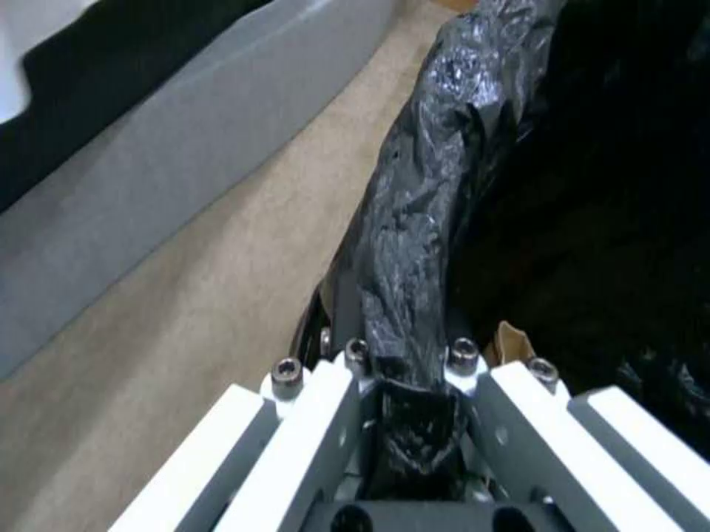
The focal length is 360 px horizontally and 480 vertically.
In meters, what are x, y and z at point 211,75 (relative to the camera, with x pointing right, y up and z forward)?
(-0.183, 0.182, 0.462)

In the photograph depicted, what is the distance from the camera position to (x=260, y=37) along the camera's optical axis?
0.509 m

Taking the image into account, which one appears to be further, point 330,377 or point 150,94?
point 150,94

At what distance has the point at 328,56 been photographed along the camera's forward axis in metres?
0.661

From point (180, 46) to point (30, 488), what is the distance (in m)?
0.385

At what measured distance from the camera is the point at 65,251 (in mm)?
403

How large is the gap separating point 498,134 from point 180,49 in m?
0.400

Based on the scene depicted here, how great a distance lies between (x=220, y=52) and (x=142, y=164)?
0.473 feet

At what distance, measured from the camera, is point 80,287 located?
0.441 meters

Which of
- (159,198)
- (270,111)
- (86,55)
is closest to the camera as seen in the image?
(86,55)

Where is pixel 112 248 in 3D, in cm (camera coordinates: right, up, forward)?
(-30.8, 1.5, 45.5)

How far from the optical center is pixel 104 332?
458mm

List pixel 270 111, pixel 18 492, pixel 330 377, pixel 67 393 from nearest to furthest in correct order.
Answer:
pixel 330 377 → pixel 18 492 → pixel 67 393 → pixel 270 111

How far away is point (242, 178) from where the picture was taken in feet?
1.994

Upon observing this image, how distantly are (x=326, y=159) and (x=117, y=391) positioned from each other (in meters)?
0.422

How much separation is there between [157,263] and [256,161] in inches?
7.95

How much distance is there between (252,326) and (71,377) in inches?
8.41

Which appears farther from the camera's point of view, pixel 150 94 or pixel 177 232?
pixel 177 232

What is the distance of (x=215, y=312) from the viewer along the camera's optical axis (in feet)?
1.616

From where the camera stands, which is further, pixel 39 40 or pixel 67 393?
pixel 67 393

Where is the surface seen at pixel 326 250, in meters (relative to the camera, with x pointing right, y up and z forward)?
(-0.043, 0.017, 0.566)

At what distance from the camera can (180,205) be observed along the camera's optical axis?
0.519 metres

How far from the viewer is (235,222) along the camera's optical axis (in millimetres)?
569
